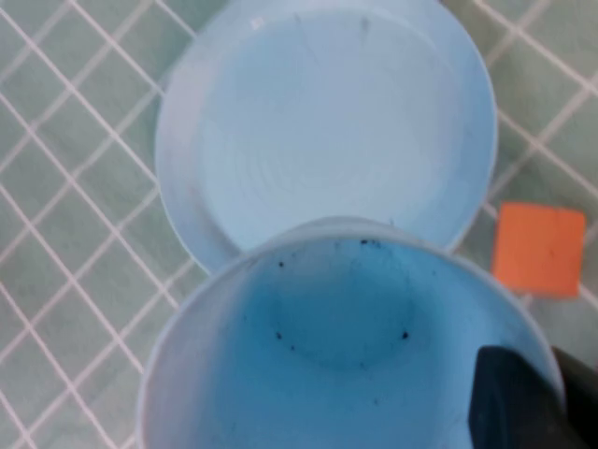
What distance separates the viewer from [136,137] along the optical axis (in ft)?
1.223

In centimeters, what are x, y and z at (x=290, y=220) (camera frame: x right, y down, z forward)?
(-0.1, -0.6, 33.0)

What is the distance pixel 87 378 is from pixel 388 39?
0.893 feet

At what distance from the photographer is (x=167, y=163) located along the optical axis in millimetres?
352

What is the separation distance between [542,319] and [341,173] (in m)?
0.131

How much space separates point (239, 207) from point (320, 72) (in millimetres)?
95

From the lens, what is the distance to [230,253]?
33.4 centimetres

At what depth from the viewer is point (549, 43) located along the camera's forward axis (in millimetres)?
319

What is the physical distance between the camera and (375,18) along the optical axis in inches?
13.47

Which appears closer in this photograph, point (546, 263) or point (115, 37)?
point (546, 263)

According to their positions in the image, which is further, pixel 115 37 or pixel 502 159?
pixel 115 37

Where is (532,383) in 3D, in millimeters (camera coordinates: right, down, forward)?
(40, 26, 95)

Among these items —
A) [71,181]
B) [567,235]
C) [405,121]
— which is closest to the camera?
[567,235]

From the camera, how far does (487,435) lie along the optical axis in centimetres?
10.2

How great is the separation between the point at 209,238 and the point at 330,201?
7.6cm

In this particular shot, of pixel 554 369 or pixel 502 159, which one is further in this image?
pixel 502 159

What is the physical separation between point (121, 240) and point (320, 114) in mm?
149

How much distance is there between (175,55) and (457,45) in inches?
7.11

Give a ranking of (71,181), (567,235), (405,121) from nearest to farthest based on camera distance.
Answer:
(567,235), (405,121), (71,181)

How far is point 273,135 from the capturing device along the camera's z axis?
34.2 cm

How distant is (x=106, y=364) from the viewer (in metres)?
0.343

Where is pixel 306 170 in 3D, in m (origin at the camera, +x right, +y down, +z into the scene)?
(0.008, -0.036, 0.333)

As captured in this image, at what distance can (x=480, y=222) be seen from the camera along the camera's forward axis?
307 millimetres
